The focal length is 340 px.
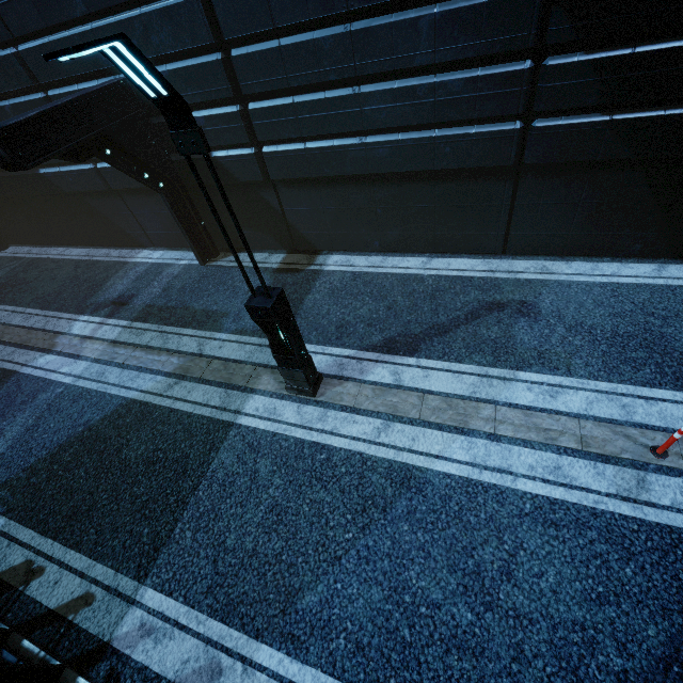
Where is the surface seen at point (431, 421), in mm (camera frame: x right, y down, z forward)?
(1603, 1413, 6070)

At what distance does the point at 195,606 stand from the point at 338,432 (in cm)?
325

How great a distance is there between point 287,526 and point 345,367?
125 inches

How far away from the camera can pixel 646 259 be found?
7.73 meters

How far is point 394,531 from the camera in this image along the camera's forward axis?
5.03 meters

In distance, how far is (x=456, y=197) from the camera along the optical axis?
8.05 meters

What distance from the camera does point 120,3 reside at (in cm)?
739

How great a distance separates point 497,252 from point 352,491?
22.5ft

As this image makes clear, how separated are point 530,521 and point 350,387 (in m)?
3.61

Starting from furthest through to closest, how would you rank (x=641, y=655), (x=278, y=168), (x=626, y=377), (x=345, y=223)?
(x=345, y=223)
(x=278, y=168)
(x=626, y=377)
(x=641, y=655)

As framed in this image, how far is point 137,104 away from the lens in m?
8.41

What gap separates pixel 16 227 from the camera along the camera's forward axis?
14875mm

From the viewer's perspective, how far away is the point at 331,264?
998cm

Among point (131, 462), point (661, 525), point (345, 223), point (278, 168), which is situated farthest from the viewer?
point (345, 223)

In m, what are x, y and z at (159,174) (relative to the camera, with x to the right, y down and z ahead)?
(-4.95, -4.55, 9.30)

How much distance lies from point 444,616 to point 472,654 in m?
0.43

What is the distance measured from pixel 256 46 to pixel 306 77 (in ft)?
3.79

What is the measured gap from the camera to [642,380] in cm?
586

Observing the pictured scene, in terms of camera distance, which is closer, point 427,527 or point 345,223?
point 427,527

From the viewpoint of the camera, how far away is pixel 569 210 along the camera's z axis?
749 cm

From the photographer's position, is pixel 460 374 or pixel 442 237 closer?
pixel 460 374

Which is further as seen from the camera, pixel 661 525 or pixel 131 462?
pixel 131 462

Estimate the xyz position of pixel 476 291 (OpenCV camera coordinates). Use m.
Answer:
(3.19, -1.17, 8.07)
